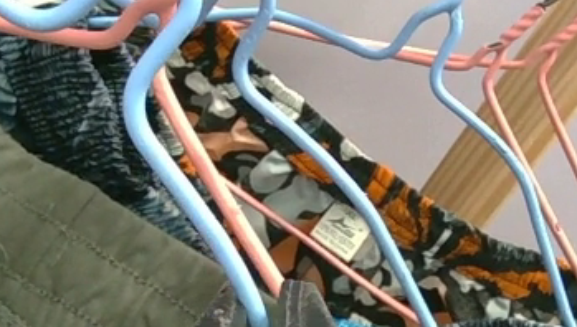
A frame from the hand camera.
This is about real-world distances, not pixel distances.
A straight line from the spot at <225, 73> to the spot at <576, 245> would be 49.9 centimetres long.
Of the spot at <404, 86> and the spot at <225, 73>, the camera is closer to the spot at <225, 73>.
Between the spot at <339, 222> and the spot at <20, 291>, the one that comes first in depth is the spot at <20, 291>.
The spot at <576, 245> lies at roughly 70.1 centimetres from the camera.
